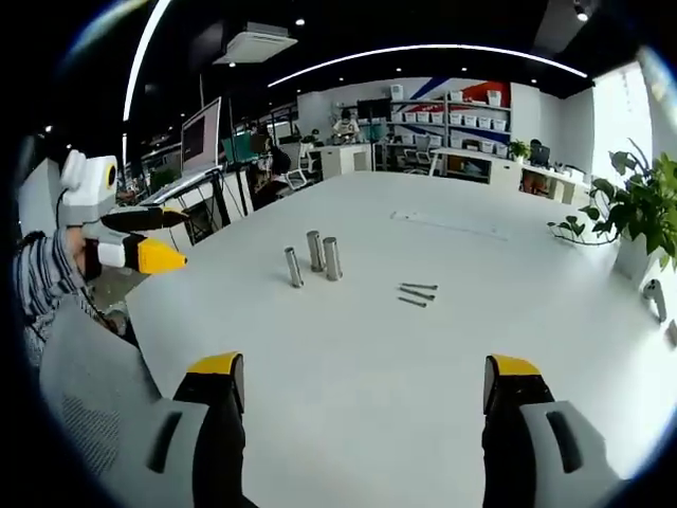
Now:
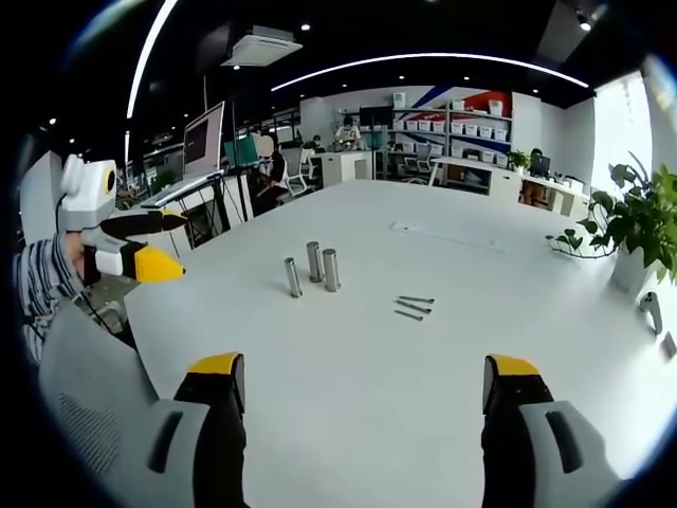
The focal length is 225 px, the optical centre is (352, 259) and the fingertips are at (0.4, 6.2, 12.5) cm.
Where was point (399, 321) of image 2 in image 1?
[402, 309]
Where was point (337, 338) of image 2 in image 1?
[340, 326]
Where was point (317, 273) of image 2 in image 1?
[318, 263]
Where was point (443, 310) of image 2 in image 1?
[446, 297]
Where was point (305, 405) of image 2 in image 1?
[307, 396]
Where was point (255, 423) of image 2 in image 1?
[256, 417]
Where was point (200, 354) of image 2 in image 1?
[201, 350]
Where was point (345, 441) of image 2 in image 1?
[348, 432]
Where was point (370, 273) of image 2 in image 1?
[372, 262]
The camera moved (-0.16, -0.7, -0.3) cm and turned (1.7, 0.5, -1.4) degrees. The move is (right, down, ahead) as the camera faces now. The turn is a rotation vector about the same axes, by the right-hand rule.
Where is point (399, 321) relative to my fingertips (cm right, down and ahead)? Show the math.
Match in image 1: (402, 309)
Lens distortion: small
With the camera's turn undone = (402, 309) rotated by (-1.7, -0.5, 1.4) degrees = (399, 317)
Disparity in y = 317 − 321 = -4 px, too small to triangulate
Depth by eye ≈ 28.2 cm
Right of the camera ≈ 6.3 cm
Down from the camera ≈ 8.2 cm
From the fingertips = (right, down, depth) − fingertips = (6.3, 8.2, 28.2) − (0.4, 6.2, 12.5) = (5.9, 2.0, 15.7) cm
Is that point where the fingertips would close? no
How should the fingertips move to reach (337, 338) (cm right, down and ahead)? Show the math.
Match in image 1: (340, 326)
Lens distortion: small
With the camera's turn undone = (340, 326) rotated by (-1.7, -0.5, 1.4) degrees = (336, 333)
Disparity in y = 333 − 338 = -5 px, too small to triangulate
Depth by eye ≈ 26.3 cm
Right of the camera ≈ -1.7 cm
Down from the camera ≈ 9.7 cm
From the fingertips = (right, down, depth) − fingertips = (-1.7, 9.7, 26.3) − (0.4, 6.2, 12.5) = (-2.1, 3.5, 13.8) cm
Is that point where the fingertips would close? no
